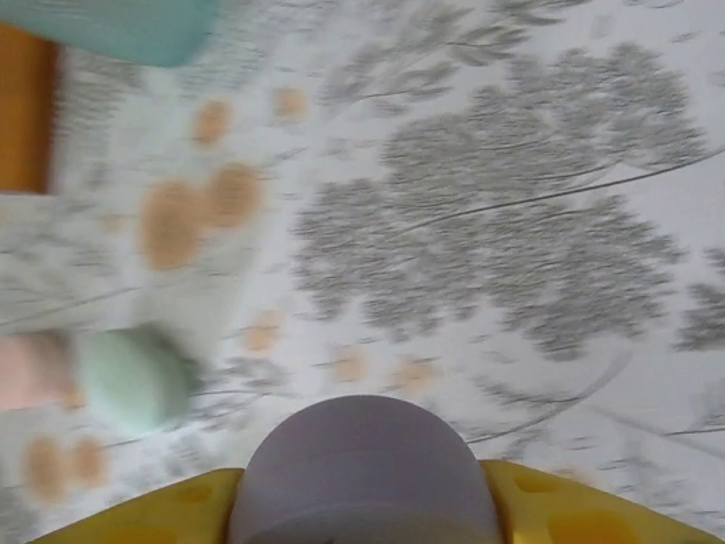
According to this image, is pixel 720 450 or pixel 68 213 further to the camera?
pixel 68 213

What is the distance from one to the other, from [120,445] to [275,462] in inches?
9.58

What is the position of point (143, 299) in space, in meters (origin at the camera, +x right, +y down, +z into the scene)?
(-0.114, 0.014, 0.275)

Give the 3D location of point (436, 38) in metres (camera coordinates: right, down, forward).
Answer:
(0.029, -0.090, 0.209)

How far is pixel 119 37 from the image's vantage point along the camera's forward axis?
0.231m

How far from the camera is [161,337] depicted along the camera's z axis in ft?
0.880

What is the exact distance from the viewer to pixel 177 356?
26.3 cm

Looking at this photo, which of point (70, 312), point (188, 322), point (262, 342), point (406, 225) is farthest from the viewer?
point (70, 312)

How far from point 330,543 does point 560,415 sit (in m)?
0.138

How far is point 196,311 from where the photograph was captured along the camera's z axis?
0.258 metres

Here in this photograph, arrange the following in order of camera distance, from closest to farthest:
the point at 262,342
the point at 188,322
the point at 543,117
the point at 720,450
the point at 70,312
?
the point at 720,450 → the point at 543,117 → the point at 262,342 → the point at 188,322 → the point at 70,312

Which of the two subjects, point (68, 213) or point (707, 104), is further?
point (68, 213)

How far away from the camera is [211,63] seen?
26.0 centimetres

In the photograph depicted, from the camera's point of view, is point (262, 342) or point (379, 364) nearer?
point (379, 364)

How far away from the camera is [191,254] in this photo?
0.261 m

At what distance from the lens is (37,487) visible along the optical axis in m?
0.310

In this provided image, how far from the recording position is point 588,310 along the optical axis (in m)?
0.181

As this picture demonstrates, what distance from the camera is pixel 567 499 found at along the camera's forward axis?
75 millimetres

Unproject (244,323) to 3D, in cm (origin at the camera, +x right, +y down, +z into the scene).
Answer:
(-5.5, 2.4, 24.5)

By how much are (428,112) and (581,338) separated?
10.2 centimetres

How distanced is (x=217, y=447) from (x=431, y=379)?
0.114 metres

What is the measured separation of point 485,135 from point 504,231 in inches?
1.43

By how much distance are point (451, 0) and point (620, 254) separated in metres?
0.115
